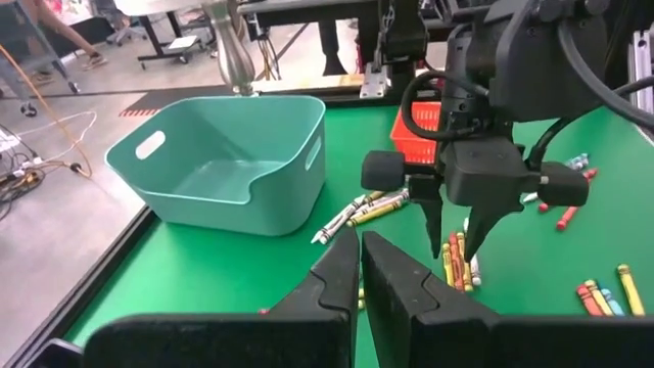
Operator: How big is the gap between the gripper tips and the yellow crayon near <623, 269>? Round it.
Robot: Close to 36 centimetres.
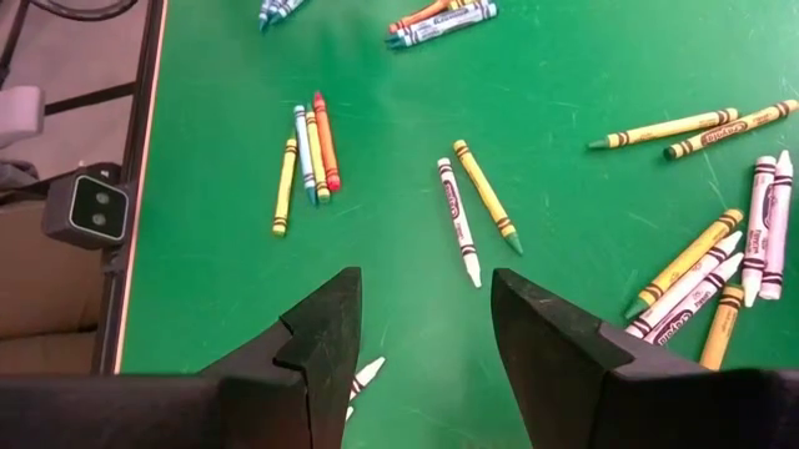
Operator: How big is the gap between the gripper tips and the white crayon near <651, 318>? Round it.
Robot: Close to 17 centimetres.
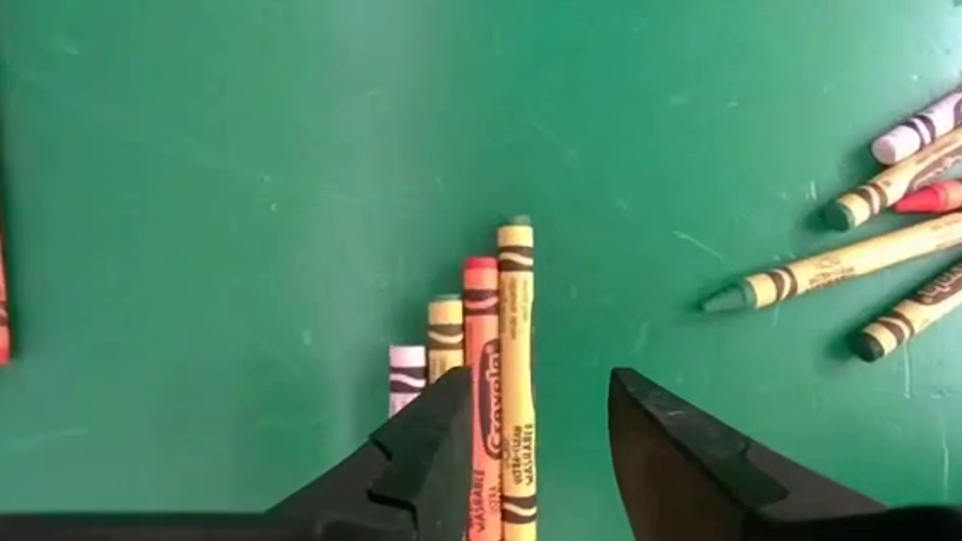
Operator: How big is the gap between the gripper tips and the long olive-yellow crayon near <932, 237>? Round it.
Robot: Close to 12 centimetres.
